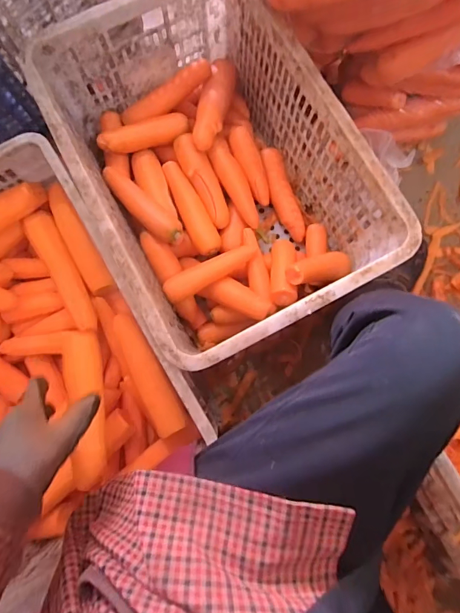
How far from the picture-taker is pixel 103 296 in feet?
1.970

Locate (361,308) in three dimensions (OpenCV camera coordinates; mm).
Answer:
(128, 0, 393)

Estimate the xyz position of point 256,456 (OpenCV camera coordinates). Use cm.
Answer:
(2.3, 13.1, 36.9)

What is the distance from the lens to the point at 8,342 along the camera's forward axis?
574 mm

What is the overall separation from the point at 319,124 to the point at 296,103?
5.7 cm

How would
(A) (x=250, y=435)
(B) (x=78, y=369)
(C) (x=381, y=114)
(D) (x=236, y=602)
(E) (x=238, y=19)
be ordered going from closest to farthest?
1. (D) (x=236, y=602)
2. (A) (x=250, y=435)
3. (B) (x=78, y=369)
4. (E) (x=238, y=19)
5. (C) (x=381, y=114)

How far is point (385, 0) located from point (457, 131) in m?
0.437

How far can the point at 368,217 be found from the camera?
0.577 meters

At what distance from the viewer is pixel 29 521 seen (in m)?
0.344

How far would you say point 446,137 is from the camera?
787mm

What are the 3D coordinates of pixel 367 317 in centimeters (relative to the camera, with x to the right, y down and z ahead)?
(13.2, 0.8, 38.8)

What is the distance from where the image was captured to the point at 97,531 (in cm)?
40.0

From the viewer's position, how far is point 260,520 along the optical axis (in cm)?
35.3

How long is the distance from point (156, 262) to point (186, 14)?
403mm

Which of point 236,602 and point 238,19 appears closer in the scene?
point 236,602

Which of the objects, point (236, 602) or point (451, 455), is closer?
point (236, 602)

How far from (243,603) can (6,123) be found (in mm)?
771

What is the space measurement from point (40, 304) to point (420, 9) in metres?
0.656

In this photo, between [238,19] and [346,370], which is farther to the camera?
[238,19]

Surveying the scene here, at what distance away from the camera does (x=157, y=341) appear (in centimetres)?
48.3

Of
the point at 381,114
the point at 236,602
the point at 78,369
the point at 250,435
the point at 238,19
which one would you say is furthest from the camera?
the point at 381,114

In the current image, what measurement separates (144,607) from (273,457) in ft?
0.475

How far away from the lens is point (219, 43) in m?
0.683
